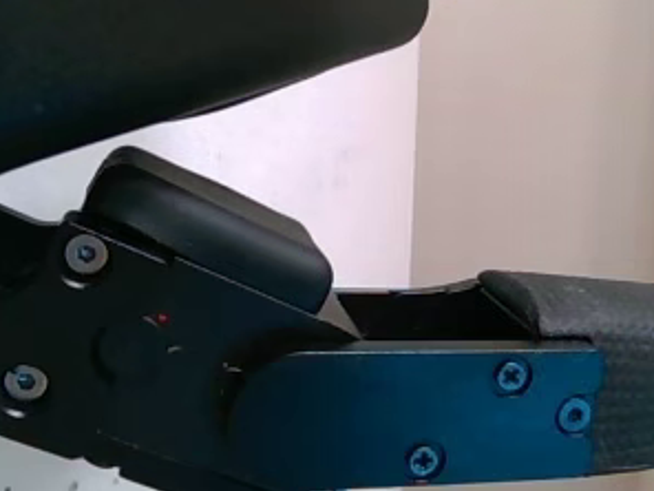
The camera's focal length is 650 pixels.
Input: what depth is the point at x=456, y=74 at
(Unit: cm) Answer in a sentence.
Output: From the lens, the point at x=456, y=74 is about 56.5 cm away.
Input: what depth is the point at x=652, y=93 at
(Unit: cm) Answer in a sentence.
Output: The point at x=652, y=93 has a depth from the camera of 54.0 cm.
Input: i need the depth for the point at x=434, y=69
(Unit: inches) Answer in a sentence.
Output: The camera sees the point at x=434, y=69 at a depth of 22.3 in.
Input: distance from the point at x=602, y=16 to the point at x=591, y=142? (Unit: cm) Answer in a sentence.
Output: The 3D distance between the point at x=602, y=16 and the point at x=591, y=142 comes to 10.5 cm.
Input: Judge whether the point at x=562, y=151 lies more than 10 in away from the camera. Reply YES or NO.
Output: YES
